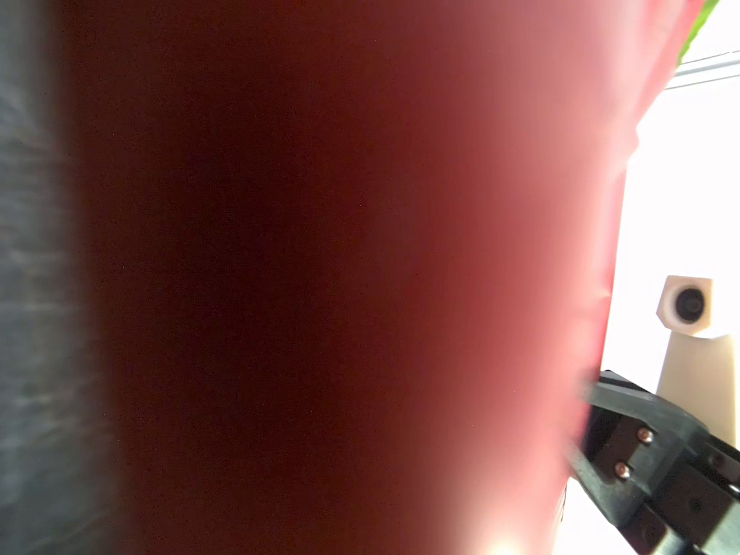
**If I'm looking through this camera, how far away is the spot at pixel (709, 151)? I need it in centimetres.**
The depth is 46.9 centimetres.

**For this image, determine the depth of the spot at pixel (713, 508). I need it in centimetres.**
It's about 13.4 centimetres away.

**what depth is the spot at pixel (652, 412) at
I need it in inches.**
I'd say 6.0 inches.

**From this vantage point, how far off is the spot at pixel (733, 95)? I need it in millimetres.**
That's 451 millimetres.

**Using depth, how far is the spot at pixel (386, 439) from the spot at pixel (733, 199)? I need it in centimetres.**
Best guess: 68.8 centimetres.

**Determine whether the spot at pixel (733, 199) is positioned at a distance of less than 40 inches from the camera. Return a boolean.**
true

